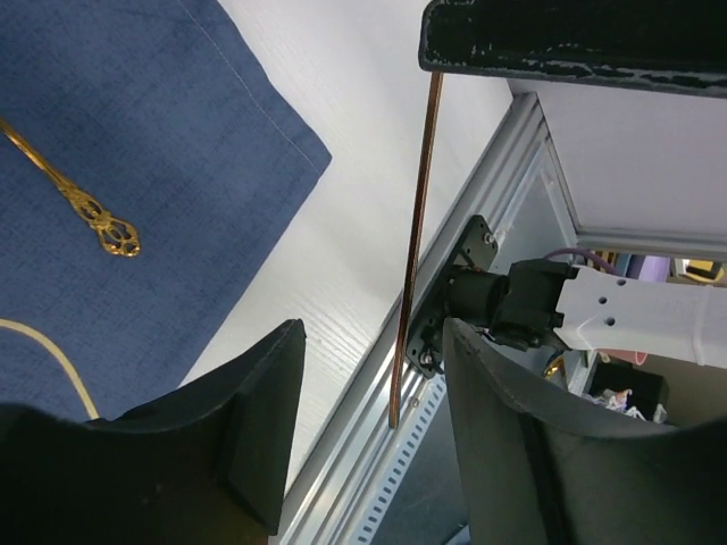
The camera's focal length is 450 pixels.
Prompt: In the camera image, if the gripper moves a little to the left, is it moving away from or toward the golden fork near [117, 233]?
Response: toward

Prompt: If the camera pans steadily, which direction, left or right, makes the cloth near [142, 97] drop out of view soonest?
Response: right

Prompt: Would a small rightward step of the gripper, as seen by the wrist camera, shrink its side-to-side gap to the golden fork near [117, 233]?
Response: no

